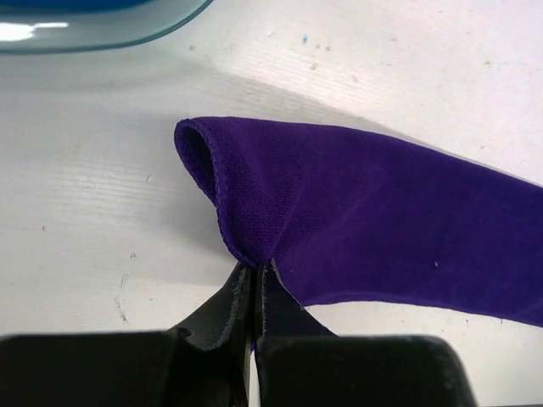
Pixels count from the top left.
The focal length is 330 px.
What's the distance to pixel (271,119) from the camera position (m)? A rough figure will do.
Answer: 0.24 m
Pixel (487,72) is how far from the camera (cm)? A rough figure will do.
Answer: 27 cm
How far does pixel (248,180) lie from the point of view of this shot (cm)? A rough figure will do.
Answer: 16 cm
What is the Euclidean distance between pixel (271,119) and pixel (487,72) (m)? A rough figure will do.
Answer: 0.19 m
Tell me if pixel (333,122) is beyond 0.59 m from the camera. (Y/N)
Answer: N
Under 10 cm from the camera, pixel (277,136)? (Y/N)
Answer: N
